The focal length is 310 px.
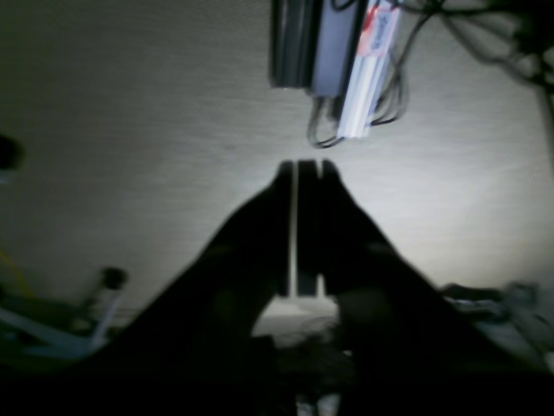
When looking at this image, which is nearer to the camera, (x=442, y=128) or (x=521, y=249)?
(x=442, y=128)

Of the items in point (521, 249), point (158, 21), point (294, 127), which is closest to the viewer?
point (158, 21)

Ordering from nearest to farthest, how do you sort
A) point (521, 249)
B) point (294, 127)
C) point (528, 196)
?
1. point (294, 127)
2. point (528, 196)
3. point (521, 249)

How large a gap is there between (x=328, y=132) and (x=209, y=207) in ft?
1.316

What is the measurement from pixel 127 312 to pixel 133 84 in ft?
3.333

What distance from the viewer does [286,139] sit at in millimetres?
763

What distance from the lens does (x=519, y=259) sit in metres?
1.260

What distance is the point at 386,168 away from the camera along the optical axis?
859mm

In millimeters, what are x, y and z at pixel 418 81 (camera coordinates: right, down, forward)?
(318, -284, 676)

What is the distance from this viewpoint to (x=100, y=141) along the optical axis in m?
0.743

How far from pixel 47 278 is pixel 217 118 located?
2.909ft

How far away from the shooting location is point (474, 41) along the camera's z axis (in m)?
0.614

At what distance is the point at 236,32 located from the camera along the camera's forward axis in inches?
22.96

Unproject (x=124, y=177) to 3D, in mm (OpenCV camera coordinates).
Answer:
(-374, -77, 822)

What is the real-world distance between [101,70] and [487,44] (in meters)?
0.776

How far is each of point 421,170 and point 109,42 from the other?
0.791 metres

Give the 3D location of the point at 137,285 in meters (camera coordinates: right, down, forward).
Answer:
(-0.503, 0.282, 1.196)

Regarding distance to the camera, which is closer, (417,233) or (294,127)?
(294,127)

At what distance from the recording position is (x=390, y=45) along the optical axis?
0.567 meters

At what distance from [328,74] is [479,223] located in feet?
2.776

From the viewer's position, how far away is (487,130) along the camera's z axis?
2.560ft

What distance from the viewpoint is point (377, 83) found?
61.9 cm
